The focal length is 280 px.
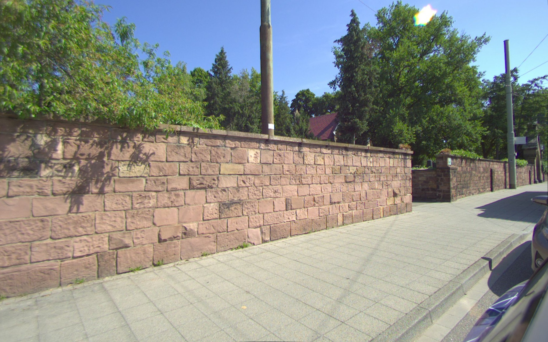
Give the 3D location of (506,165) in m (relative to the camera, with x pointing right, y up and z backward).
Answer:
(16.76, 0.15, -20.09)

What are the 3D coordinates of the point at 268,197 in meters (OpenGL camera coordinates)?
(-0.03, -0.54, -5.31)

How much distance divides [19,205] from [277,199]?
372 centimetres

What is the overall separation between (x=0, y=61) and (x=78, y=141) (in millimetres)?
1007

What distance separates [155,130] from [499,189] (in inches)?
852

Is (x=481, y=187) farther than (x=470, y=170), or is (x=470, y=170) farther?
(x=481, y=187)

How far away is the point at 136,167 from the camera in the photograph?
12.5ft

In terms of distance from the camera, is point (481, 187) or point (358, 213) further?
point (481, 187)

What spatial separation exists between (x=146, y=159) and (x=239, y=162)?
155 centimetres

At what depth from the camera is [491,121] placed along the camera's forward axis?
3257 centimetres

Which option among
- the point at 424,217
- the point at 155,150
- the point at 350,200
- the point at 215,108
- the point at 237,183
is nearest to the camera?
the point at 155,150

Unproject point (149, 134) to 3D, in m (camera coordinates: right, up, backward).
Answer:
(-1.68, 0.44, -3.94)

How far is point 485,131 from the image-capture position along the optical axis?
2739cm

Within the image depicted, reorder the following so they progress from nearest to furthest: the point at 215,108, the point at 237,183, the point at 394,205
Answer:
the point at 237,183 < the point at 394,205 < the point at 215,108

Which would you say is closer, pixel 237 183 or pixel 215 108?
pixel 237 183

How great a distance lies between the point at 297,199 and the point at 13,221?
14.2ft

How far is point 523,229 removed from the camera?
674cm

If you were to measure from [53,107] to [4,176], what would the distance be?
0.86 m

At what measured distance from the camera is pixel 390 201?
8366mm

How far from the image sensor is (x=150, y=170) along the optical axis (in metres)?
3.94

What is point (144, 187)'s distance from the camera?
3.89 m

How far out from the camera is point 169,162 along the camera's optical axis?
163 inches

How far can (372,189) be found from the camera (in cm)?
775
